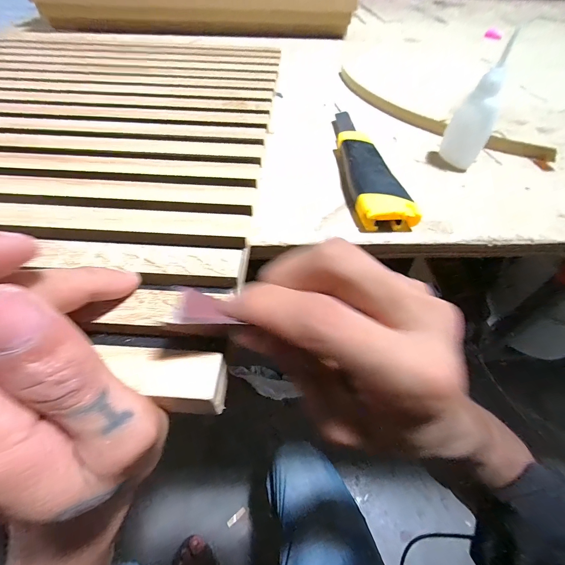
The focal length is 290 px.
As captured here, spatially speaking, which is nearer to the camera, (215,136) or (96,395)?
(96,395)

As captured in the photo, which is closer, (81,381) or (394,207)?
(81,381)

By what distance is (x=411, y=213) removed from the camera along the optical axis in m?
0.20

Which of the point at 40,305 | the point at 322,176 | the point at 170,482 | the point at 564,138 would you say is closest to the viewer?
the point at 40,305

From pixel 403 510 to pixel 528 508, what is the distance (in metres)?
0.68

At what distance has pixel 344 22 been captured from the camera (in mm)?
557

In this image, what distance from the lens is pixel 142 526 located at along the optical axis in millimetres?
732

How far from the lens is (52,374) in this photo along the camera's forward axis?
0.272 feet

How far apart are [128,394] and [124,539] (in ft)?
2.96

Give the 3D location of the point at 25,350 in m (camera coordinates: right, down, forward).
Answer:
(-0.070, 0.018, 0.079)

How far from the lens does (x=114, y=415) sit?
0.10m

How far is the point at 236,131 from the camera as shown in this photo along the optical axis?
269 mm

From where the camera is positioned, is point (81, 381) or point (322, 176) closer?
point (81, 381)

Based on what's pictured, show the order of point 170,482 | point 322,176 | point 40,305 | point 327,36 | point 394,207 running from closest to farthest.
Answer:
point 40,305 < point 394,207 < point 322,176 < point 327,36 < point 170,482

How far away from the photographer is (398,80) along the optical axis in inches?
16.02

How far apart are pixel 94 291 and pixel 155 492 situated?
2.905 ft

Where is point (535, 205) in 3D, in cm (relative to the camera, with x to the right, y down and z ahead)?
(20.2, -6.2, 23.7)

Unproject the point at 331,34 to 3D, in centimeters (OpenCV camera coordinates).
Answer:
(9.6, -48.5, 57.5)

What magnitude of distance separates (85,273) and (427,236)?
0.678ft

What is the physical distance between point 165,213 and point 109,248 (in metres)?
0.04

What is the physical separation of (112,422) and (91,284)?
0.188ft

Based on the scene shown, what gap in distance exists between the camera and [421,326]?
0.10 m

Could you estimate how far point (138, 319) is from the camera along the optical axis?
5.44 inches
